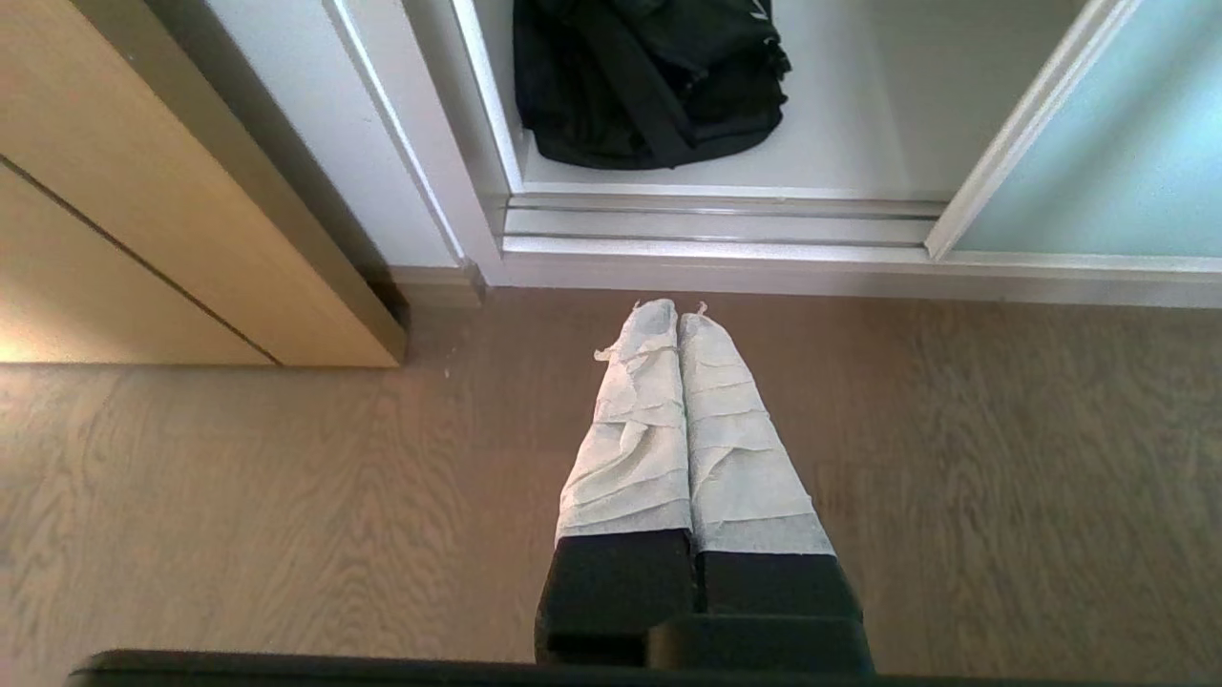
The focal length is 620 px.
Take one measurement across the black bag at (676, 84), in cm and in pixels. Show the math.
Actual size: about 33.5 cm
Opposite edges: (516, 84), (779, 84)
Size in the image = 779 - 516 = 263 px
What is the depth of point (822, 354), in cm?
77.7
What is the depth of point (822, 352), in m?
0.778
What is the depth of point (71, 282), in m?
0.585
